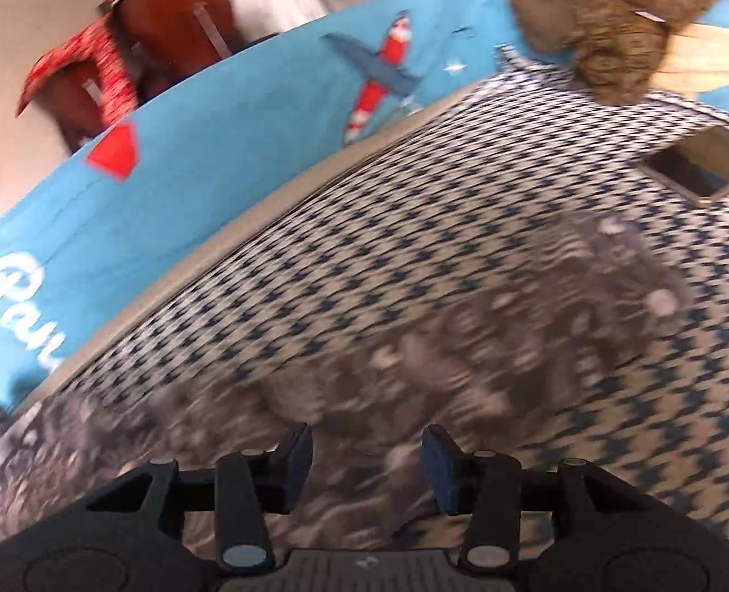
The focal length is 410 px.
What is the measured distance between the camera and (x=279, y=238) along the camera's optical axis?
372 millimetres

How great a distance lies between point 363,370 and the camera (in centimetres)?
23.1

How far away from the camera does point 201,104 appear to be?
373 mm

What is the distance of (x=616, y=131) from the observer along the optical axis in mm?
335

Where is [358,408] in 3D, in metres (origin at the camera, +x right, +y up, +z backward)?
(-0.003, -0.060, -0.215)

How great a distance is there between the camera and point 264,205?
1.342 feet

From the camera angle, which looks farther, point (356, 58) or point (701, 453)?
point (356, 58)

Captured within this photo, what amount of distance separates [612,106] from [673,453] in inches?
15.77

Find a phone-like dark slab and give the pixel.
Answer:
[707,164]

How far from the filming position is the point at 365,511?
0.160 meters

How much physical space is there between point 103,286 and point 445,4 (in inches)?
21.58

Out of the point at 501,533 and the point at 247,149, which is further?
the point at 247,149

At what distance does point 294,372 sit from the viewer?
0.799 ft

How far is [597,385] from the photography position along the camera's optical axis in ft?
0.589

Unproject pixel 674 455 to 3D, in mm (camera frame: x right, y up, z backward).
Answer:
(142, -69, -139)

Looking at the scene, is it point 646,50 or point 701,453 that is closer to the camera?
point 701,453

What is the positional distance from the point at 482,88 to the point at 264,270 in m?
0.392

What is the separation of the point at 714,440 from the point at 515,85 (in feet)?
1.754
